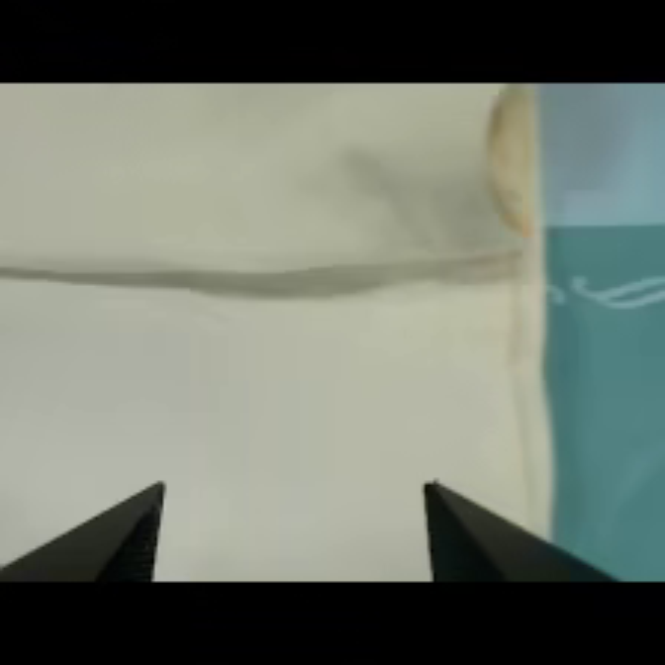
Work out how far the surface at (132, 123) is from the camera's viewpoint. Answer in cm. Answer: 25.4
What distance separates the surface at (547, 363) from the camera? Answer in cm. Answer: 21.9
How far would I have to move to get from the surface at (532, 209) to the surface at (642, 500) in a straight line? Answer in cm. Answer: 10.2
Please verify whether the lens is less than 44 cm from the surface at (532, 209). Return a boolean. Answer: true
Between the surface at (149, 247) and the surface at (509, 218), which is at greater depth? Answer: surface at (149, 247)
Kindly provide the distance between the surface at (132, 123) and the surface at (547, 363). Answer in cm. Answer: 17.1
